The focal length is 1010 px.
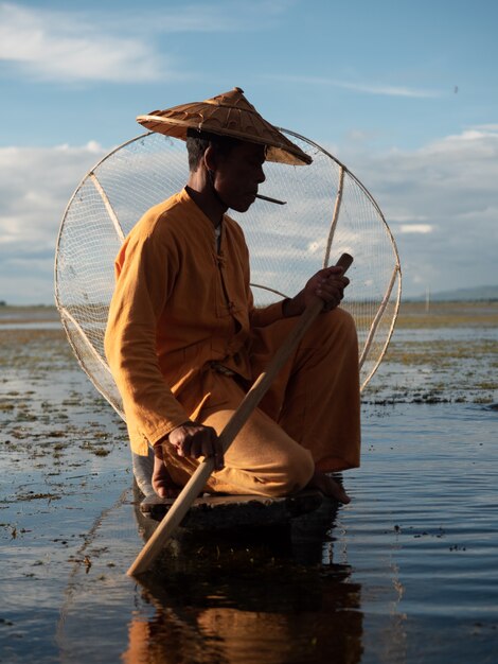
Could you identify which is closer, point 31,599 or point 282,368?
point 31,599

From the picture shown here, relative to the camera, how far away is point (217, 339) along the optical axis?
13.0ft

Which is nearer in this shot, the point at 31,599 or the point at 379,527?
the point at 31,599

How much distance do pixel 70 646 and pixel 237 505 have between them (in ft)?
3.17

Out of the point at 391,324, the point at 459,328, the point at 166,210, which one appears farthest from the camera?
the point at 459,328

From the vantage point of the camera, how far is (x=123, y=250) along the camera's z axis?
3.84 metres

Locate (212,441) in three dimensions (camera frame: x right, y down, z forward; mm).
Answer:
(-123, 368, 3385)

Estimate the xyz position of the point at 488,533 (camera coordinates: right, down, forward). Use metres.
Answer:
(0.96, 0.80, 4.04)

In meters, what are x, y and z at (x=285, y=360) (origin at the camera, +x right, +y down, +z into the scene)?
(0.13, 0.10, 3.72)

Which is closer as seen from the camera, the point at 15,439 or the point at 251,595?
the point at 251,595

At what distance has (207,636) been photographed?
2.87m

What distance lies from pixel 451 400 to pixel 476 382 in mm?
2105

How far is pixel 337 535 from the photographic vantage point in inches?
160

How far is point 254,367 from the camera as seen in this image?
411cm

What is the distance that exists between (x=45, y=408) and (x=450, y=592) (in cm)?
709

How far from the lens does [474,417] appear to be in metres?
8.10

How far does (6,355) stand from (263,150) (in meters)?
17.0

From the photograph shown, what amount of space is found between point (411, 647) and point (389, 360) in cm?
1341

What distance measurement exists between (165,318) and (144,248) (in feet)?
1.02

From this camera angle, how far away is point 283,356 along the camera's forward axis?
3723mm

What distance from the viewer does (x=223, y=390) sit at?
12.6 feet

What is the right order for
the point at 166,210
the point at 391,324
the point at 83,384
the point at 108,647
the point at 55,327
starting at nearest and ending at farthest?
the point at 108,647
the point at 166,210
the point at 391,324
the point at 83,384
the point at 55,327

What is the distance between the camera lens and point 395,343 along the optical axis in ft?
71.7
